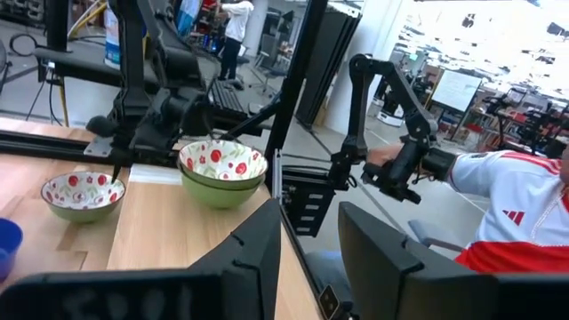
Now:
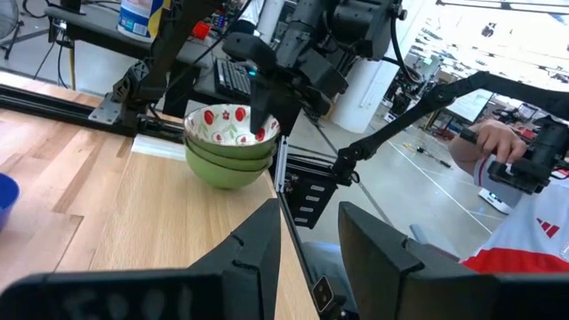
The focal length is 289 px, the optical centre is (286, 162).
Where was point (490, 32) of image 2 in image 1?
[470, 23]
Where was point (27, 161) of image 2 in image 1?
[27, 203]
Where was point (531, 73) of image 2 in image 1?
[515, 58]
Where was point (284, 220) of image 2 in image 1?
[285, 230]
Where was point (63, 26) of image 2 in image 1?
[51, 65]
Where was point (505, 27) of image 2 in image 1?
[484, 16]
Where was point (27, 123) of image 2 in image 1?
[24, 164]
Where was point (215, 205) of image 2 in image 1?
[213, 225]
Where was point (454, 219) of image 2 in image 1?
[458, 210]
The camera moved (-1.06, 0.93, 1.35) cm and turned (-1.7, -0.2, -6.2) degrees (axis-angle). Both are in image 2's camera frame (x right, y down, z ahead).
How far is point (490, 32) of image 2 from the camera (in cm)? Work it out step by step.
In image 1: (470, 23)
Lens distortion: small
With the camera's turn undone = (470, 23) rotated by (1.7, 0.2, 6.2) degrees = (489, 33)
Parallax in x = 489 - 490 = -1 px, too small to triangulate
Depth by eye: about 435.4 cm
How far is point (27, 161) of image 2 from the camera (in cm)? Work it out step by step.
In image 1: (27, 203)
Lens distortion: small
With the camera's turn undone = (27, 203) rotated by (1.7, 0.2, 6.2) degrees = (27, 166)
Parallax in y = 166 - 161 = 5 px, too small to triangulate
Depth by eye: about 49.0 cm
